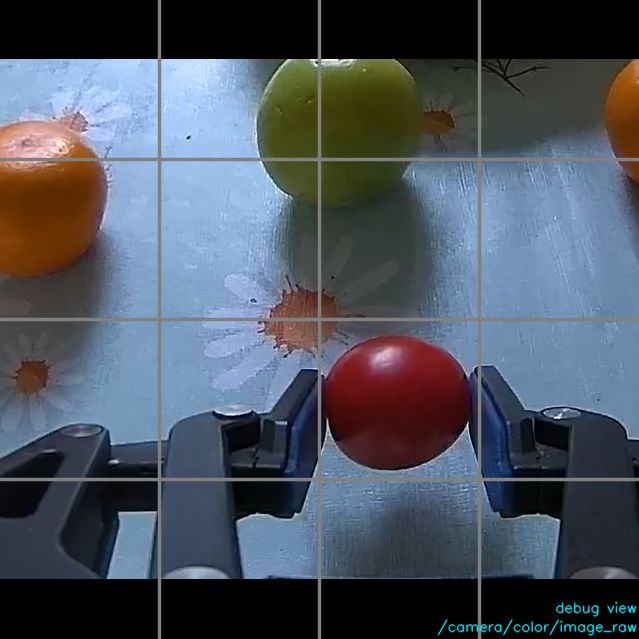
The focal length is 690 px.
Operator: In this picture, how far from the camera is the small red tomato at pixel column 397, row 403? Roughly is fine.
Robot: 0.14 meters
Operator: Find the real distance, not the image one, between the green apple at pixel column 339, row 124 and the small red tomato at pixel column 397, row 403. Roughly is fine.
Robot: 0.10 meters
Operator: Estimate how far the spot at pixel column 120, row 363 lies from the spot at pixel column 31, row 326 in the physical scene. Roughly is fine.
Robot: 0.04 meters
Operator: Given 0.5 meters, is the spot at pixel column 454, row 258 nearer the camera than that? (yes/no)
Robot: yes
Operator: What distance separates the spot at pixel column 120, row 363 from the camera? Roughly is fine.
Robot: 0.21 meters
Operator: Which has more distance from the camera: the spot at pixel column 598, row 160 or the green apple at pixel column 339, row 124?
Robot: the spot at pixel column 598, row 160
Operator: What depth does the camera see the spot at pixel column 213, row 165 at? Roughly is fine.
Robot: 0.26 meters
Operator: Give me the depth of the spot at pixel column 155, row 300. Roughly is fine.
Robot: 0.22 meters
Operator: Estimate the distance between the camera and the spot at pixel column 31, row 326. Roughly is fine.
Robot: 0.22 meters
